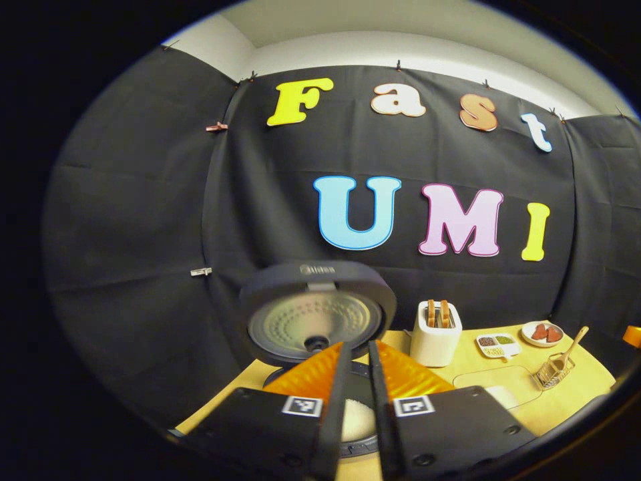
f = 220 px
1. Along the viewing direction, how far away is the spot at (510,369)?
12.0 inches
2. Guess how far the spot at (406,186) is from the lens.
29.1 inches
3. Could you tell me how far apart the spot at (459,247) and the spot at (242,347) really are?
42.4 inches
4. what is distance of the spot at (376,324) to the camera
12.4 inches
5. Which is farther away in this picture, the spot at (276,166) or the spot at (459,247)?
the spot at (276,166)
6. Distance between the spot at (398,251) and the spot at (276,166) please
25.5 inches
7. How far apart are the spot at (510,369) and the spot at (406,186) in real space, point to point?
32.1 inches
8. What depth does the camera see the spot at (242,347) at?
33.6 inches
